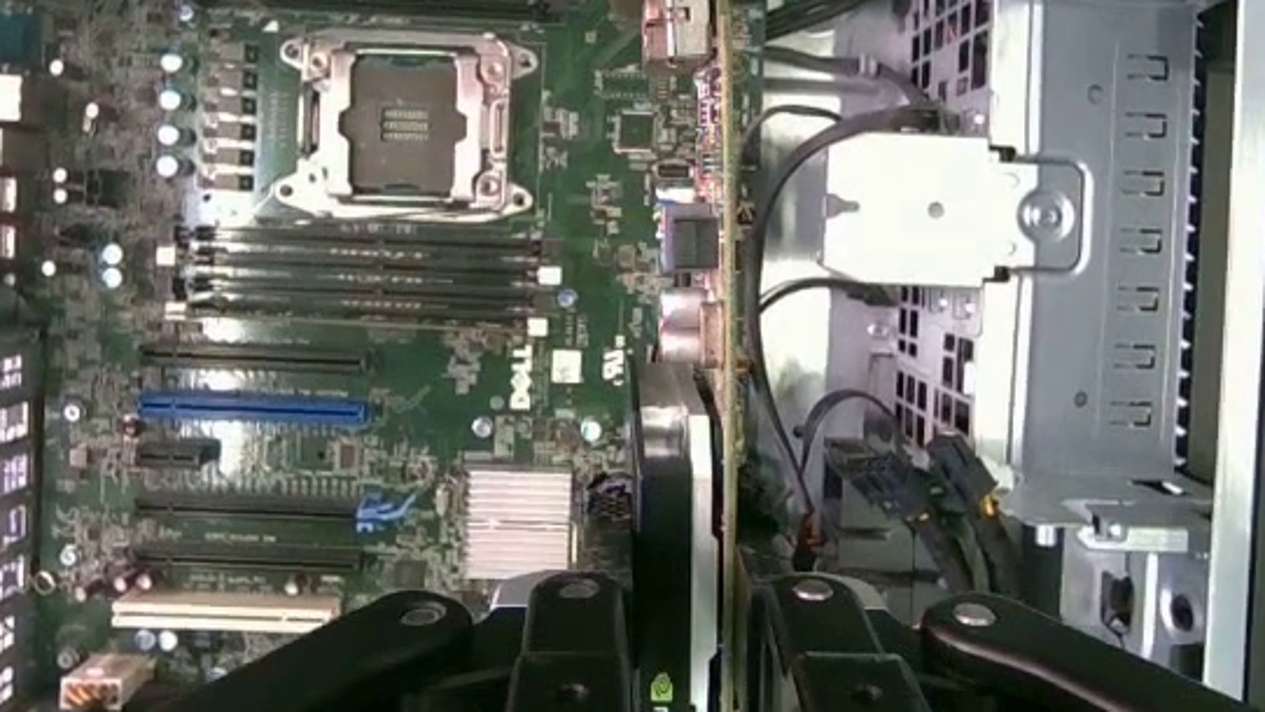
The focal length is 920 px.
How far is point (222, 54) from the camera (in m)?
0.365
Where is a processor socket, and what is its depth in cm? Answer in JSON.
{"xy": [402, 117], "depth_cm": 36.8}
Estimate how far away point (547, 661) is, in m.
0.088
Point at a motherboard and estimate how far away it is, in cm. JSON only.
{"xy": [383, 204], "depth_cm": 36.9}
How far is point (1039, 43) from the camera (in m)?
0.297
